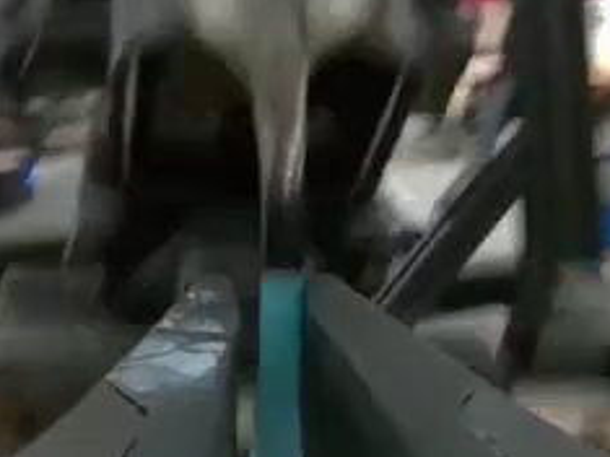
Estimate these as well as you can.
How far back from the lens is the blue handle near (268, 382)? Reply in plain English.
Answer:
Estimated at 102 millimetres.
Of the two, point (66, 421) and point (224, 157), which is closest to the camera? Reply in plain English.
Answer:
The closer one is point (66, 421).
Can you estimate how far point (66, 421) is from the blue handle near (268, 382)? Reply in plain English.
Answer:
It's about 38 millimetres.
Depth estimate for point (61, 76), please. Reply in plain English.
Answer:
That's 240 millimetres.
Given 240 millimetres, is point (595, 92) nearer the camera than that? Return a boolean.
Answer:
False
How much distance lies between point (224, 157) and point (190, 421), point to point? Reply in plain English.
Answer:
My estimate is 92 millimetres.
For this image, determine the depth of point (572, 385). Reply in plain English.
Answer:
Estimated at 172 millimetres.
